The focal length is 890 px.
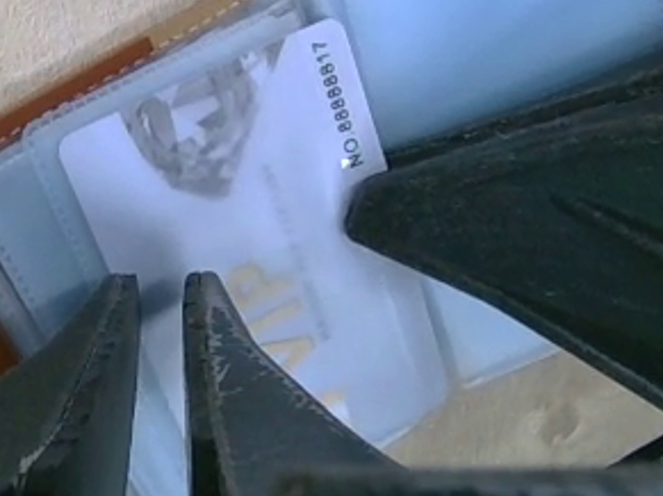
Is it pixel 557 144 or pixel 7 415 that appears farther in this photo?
pixel 557 144

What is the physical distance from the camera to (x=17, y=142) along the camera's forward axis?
134mm

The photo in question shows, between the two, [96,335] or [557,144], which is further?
[557,144]

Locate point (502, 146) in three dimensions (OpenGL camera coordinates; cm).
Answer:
(2.7, 1.7, -14.9)

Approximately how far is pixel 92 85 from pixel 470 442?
13.7 cm

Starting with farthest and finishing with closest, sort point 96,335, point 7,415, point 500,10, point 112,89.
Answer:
point 500,10, point 112,89, point 96,335, point 7,415

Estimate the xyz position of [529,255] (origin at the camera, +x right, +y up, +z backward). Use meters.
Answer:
(0.032, -0.001, -0.155)

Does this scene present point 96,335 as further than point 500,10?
No

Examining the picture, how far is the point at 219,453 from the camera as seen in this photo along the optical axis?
76mm

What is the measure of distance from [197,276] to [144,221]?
15 mm

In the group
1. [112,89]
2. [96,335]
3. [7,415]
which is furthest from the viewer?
[112,89]

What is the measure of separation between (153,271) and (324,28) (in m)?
0.051

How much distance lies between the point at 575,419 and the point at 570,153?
128 millimetres

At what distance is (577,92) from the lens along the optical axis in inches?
6.38

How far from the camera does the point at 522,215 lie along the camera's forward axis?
152 millimetres

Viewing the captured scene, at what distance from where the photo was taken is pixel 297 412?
8.9 centimetres

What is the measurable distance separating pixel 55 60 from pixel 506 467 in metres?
0.124

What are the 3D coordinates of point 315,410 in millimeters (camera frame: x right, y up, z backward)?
(-2, -16, -91)

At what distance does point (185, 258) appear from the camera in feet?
0.503

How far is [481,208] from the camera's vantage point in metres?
0.154

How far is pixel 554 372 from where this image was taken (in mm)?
241

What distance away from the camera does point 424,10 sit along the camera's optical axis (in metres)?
0.157

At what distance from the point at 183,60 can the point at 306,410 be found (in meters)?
0.074
